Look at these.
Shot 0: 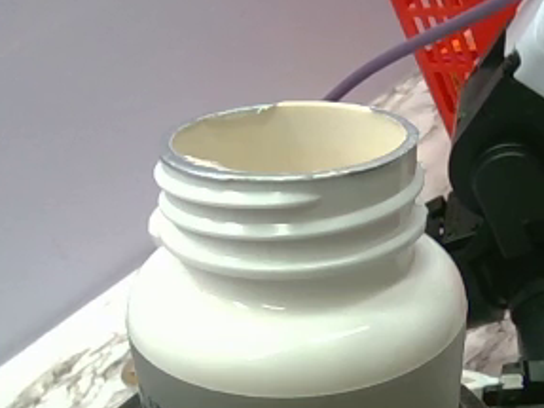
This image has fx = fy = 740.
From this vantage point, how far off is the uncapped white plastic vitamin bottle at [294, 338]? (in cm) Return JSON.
{"result_cm": 8.9}
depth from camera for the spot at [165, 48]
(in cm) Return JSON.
{"result_cm": 76.7}
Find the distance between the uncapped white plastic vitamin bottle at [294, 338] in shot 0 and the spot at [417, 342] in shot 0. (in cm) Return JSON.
{"result_cm": 1.6}
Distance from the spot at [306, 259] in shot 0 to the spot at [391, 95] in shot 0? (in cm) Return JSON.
{"result_cm": 84.6}
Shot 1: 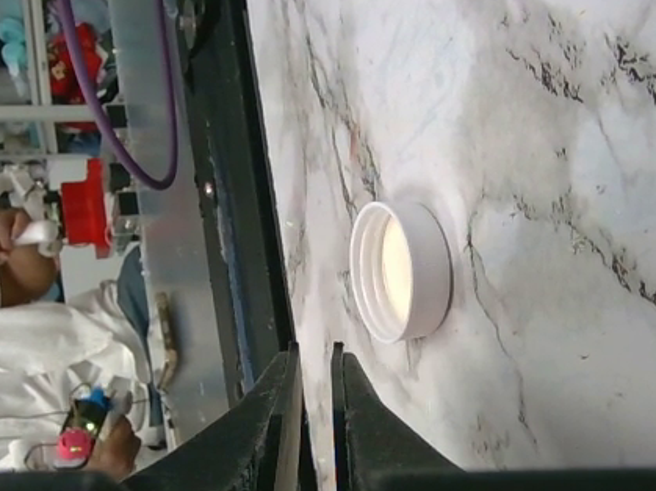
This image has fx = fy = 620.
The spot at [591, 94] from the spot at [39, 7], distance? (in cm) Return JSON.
{"result_cm": 218.6}
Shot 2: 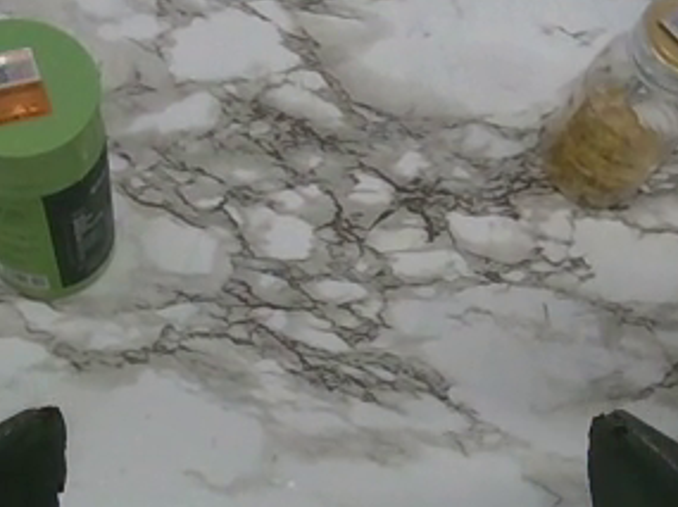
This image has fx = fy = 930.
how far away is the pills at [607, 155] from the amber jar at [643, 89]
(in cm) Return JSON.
{"result_cm": 3.9}
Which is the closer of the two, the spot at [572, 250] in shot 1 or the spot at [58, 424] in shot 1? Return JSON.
{"result": "spot at [572, 250] in shot 1"}
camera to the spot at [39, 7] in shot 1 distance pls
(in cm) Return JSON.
{"result_cm": 195.6}
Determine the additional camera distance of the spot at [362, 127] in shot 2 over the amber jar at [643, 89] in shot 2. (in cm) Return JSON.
{"result_cm": 6.3}
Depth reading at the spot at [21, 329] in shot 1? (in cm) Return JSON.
{"result_cm": 108.3}
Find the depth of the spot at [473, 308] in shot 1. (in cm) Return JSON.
{"result_cm": 15.3}
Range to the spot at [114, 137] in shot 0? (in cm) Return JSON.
{"result_cm": 75.5}
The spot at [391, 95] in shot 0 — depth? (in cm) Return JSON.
{"result_cm": 91.2}
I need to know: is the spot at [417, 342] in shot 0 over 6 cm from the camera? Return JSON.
{"result": true}
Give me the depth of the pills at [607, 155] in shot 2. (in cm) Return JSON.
{"result_cm": 39.5}
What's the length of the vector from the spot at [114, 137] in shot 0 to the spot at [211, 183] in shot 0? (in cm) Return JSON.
{"result_cm": 68.4}
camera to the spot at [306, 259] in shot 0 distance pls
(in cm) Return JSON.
{"result_cm": 8.9}
